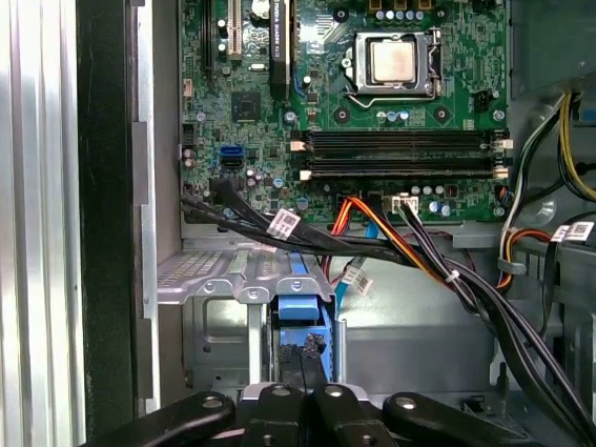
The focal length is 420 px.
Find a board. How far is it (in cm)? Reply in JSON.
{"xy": [230, 109], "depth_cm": 30.8}
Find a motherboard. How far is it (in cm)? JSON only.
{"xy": [345, 70], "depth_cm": 30.8}
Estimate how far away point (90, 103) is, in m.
0.153
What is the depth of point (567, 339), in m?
0.314
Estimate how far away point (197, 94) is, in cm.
30.7
